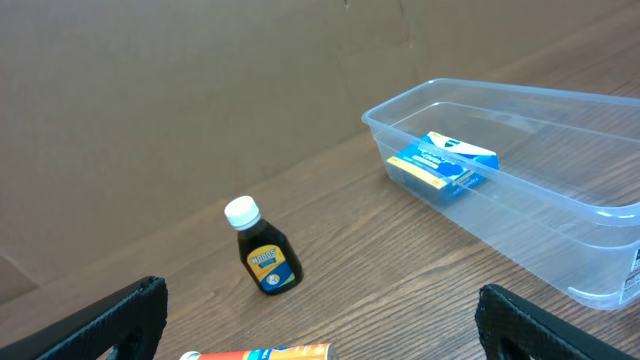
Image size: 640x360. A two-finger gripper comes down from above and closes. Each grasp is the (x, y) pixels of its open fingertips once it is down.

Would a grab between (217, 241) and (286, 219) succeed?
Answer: Yes

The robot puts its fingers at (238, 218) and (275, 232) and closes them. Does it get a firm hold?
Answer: Yes

